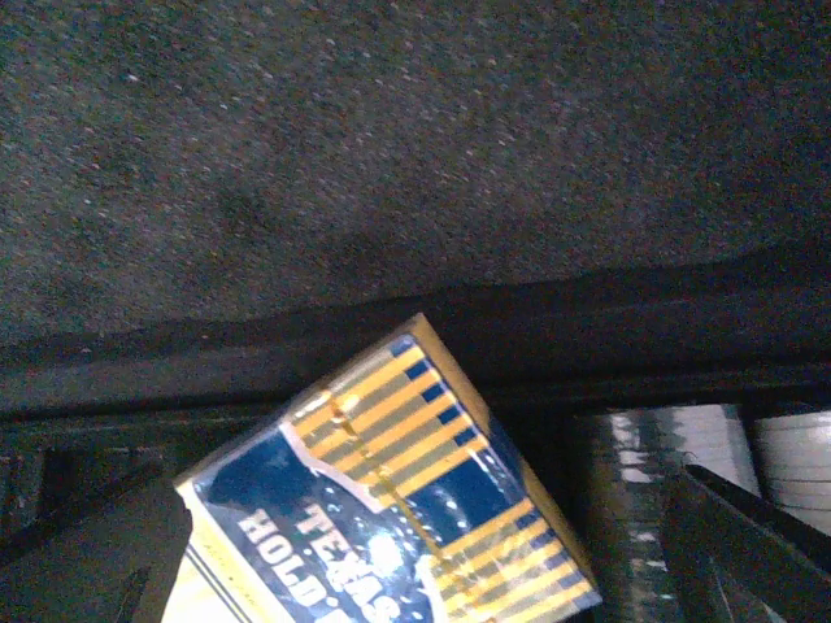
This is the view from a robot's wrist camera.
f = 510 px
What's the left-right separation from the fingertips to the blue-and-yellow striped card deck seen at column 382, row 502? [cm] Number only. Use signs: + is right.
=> -0.7
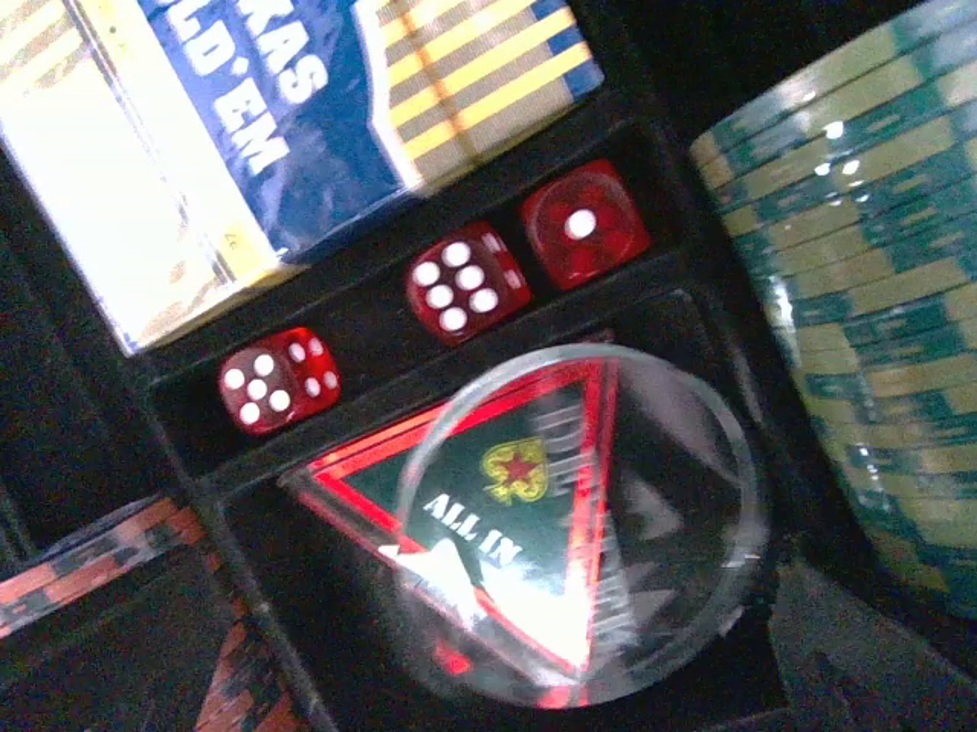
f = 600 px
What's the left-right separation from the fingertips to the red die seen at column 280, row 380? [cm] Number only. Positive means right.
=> -3.9
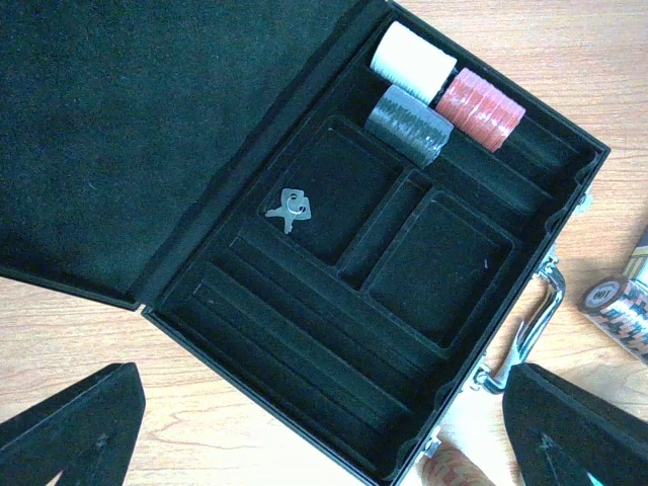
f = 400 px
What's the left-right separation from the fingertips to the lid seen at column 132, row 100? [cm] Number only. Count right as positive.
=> -9.2
